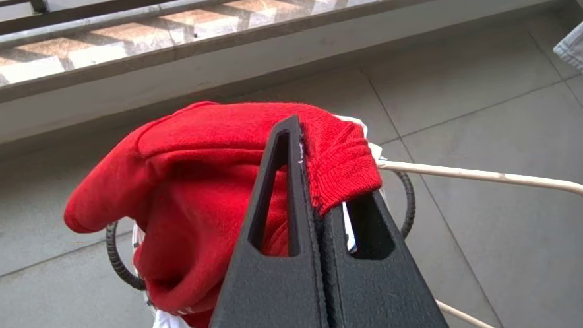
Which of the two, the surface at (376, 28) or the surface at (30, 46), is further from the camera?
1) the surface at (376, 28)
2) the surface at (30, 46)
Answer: 1) the surface at (376, 28)
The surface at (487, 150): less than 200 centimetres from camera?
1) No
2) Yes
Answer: 2) Yes
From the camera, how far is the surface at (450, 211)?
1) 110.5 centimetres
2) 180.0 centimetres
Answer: 1) 110.5 centimetres
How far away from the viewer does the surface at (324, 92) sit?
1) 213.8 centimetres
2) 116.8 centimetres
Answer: 2) 116.8 centimetres
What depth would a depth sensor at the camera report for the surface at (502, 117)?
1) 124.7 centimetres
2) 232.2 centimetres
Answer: 1) 124.7 centimetres
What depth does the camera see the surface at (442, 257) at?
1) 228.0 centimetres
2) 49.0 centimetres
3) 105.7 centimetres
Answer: 3) 105.7 centimetres
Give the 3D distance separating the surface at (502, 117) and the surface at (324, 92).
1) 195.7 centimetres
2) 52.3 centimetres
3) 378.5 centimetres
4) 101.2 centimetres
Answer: 2) 52.3 centimetres
